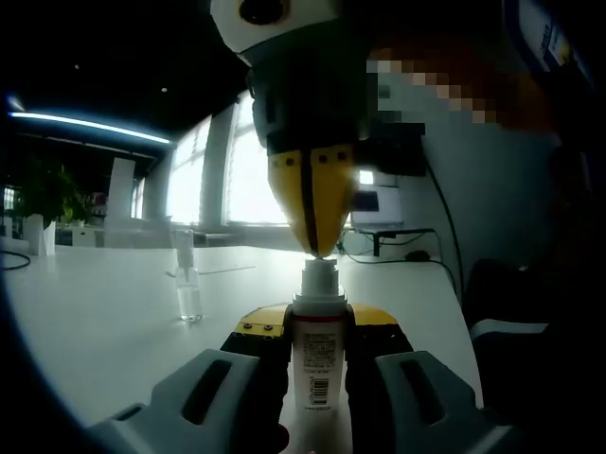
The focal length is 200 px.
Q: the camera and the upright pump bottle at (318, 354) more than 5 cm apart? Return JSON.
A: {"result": true}
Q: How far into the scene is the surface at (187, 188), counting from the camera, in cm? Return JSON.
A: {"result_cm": 290.2}
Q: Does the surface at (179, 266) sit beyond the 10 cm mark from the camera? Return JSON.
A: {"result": true}
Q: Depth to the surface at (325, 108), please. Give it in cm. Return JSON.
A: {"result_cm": 8.2}
